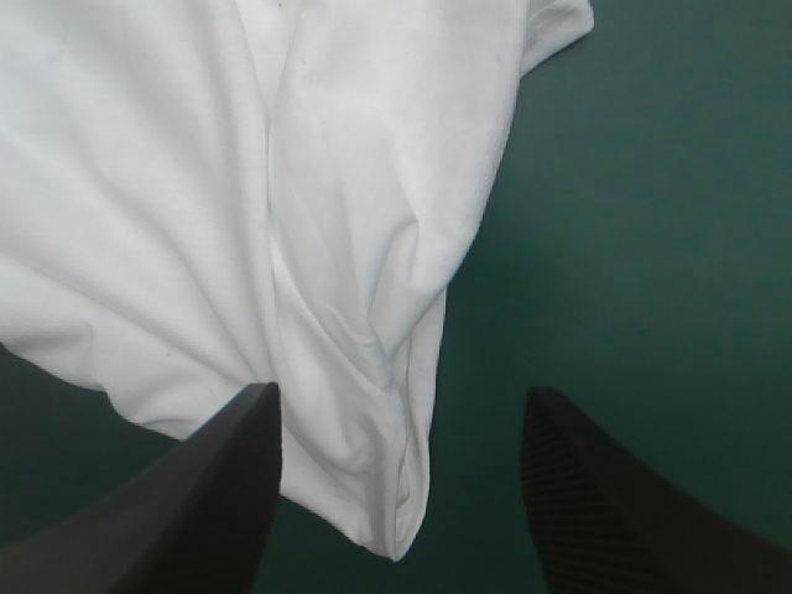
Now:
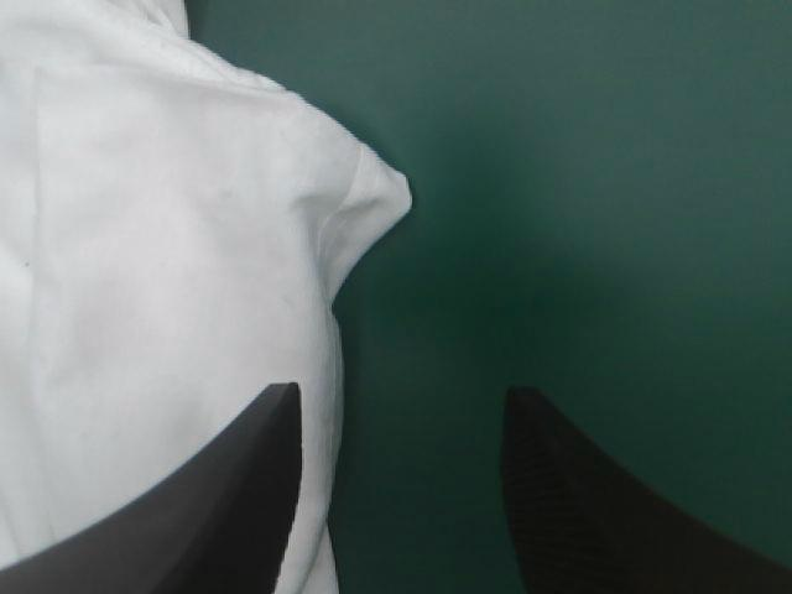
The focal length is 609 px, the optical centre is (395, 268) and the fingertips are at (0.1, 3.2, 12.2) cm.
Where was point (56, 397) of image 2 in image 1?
[307, 90]
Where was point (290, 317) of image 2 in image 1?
[496, 75]
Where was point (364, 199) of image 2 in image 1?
[566, 6]
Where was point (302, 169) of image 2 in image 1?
out of view
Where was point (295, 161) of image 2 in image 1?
out of view
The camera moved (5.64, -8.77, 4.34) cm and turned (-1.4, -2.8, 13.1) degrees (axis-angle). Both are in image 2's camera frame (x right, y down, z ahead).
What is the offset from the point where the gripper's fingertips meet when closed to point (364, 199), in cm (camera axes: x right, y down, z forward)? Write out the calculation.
Match in image 1: (566, 6)
Lens distortion: small
With the camera's turn undone = (566, 6) rotated by (1.4, 2.8, -13.1) degrees = (533, -52)
Parallax in y = -52 - 199 = -251 px
Pixels from centre = -52 - 268 = -320 px
Depth = (focal length · move down - pixels from centre · move ahead) / parallax = (609 · (-8.77) - (-320) · 4.34) / (-251) = (-5340.93 - (-1388.8)) / (-251) = -3952.13 / (-251) = 15.7 cm
Right of the camera = (x - centre x) · depth / focal length = (364 - 395) · 15.7 / 609 = -0.8 cm
Down from the camera = (y - centre y) · depth / focal length = (199 - 268) · 15.7 / 609 = -1.8 cm
Offset = (right, down, depth) - fingertips = (-0.8, -1.8, 15.7) - (0.1, 3.2, 12.2) = (-0.9, -5.0, 3.5) cm
Would closing now pinch that exact spot? no
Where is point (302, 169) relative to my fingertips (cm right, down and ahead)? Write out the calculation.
Match in image 1: out of view, so can't triangulate
Depth ≈ 15.7 cm
Right of the camera = (x - centre x) · depth / focal length = (302 - 395) · 15.7 / 609 = -2.4 cm
Down from the camera = (y - centre y) · depth / focal length = (169 - 268) · 15.7 / 609 = -2.6 cm
Offset = (right, down, depth) - fingertips = (-2.4, -2.6, 15.7) - (0.1, 3.2, 12.2) = (-2.5, -5.8, 3.5) cm
Would closing now pinch that exact spot? no
